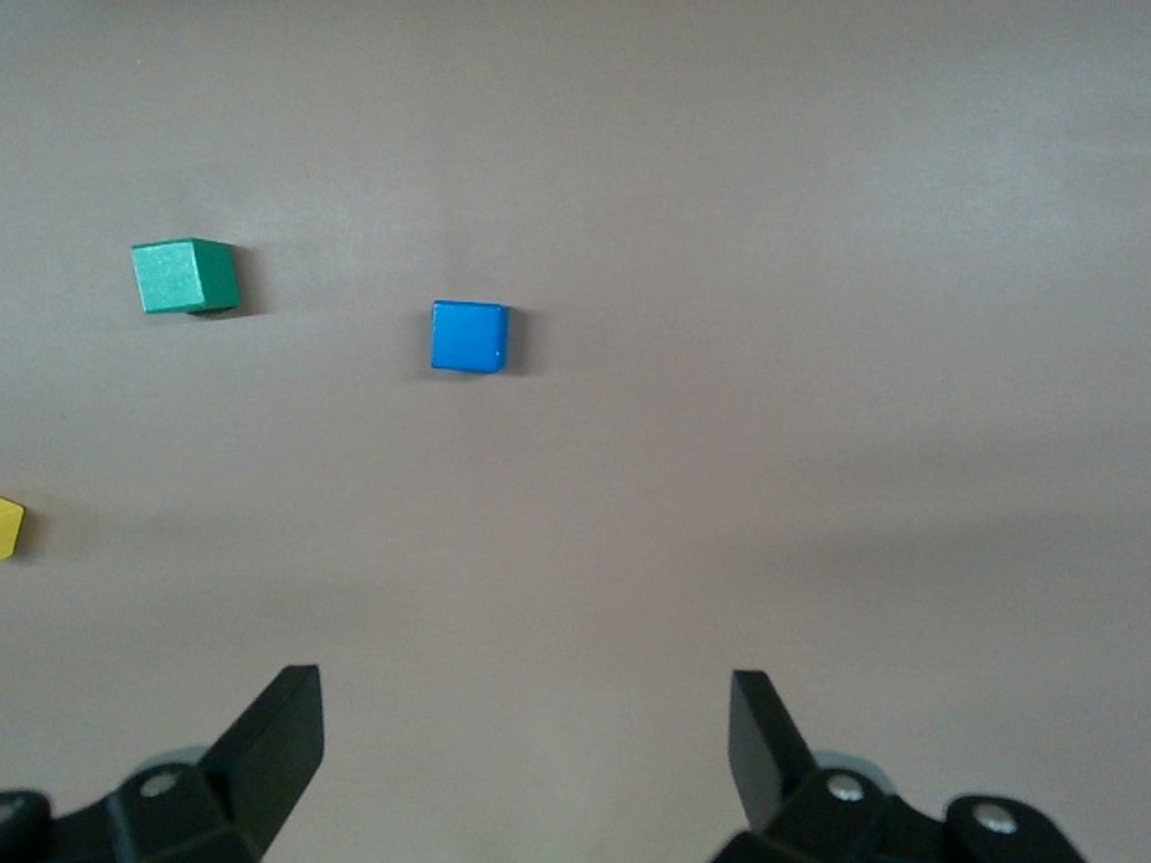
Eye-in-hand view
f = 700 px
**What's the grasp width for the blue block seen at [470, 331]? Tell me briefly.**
Around 0.053 m, I'd say.

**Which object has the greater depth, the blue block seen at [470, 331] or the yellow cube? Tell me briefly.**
That would be the yellow cube.

